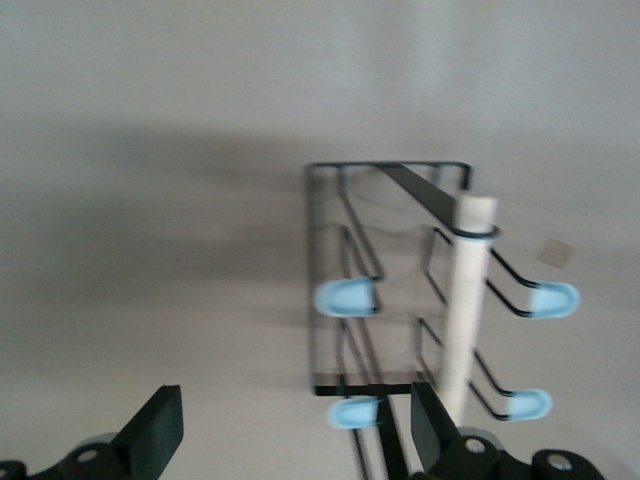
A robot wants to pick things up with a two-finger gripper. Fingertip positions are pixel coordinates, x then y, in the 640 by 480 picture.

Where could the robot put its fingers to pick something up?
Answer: [[521, 306], [528, 246]]

